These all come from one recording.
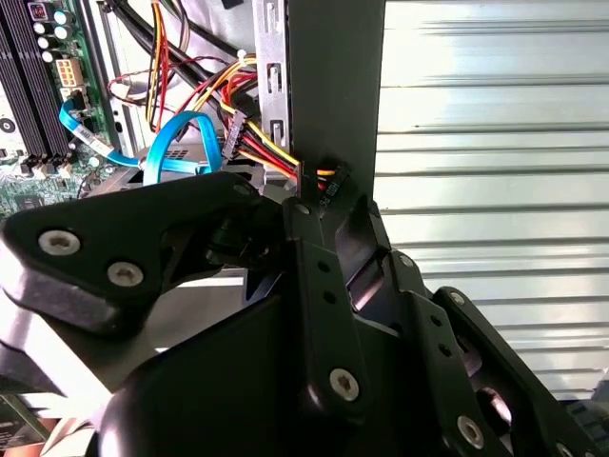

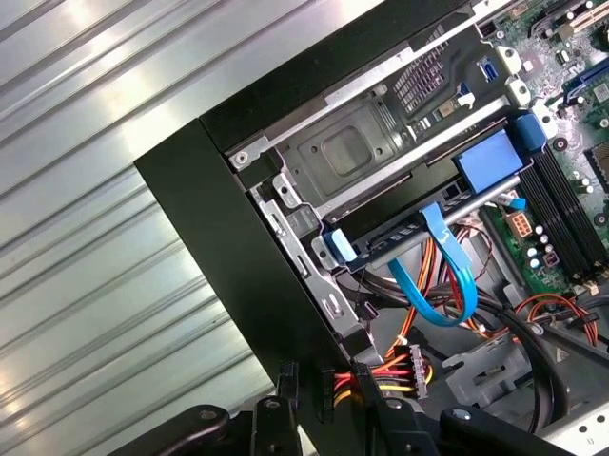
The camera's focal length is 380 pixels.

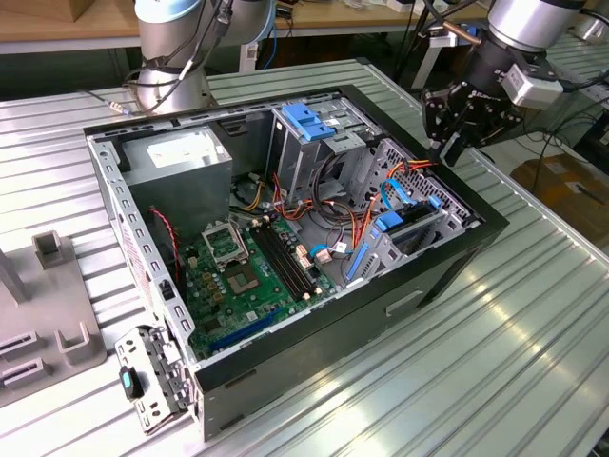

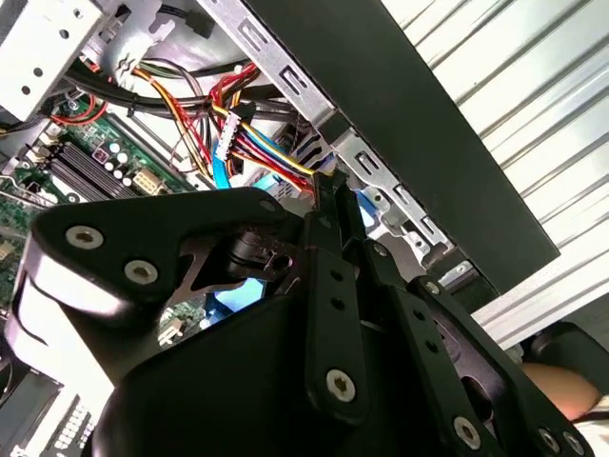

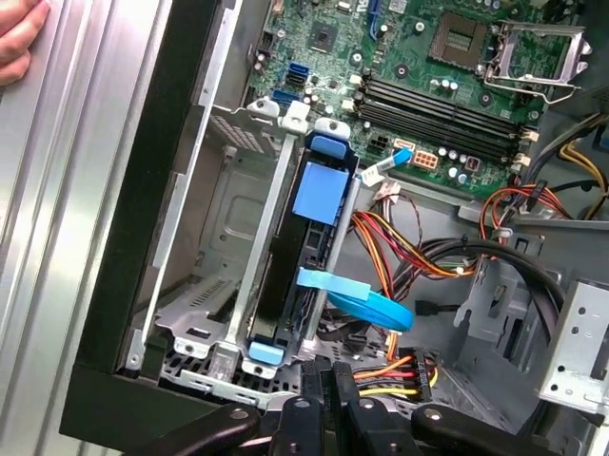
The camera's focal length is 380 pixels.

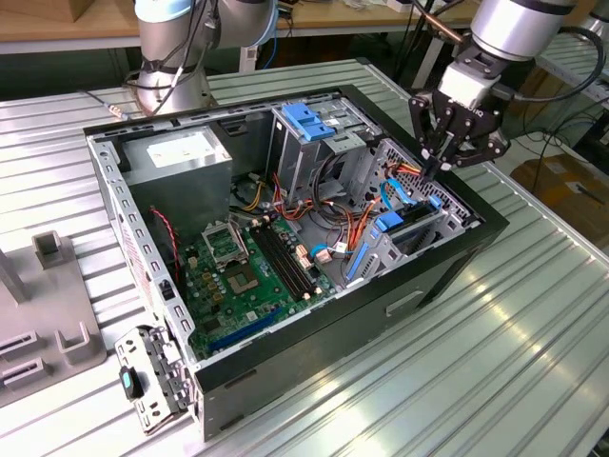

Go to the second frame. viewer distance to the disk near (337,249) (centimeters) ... 17.7
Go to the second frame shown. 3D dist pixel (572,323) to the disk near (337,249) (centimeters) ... 23.3
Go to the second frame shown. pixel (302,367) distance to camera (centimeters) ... 17.1
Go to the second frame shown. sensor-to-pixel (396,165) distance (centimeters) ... 18.3
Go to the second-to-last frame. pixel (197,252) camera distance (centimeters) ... 32.4
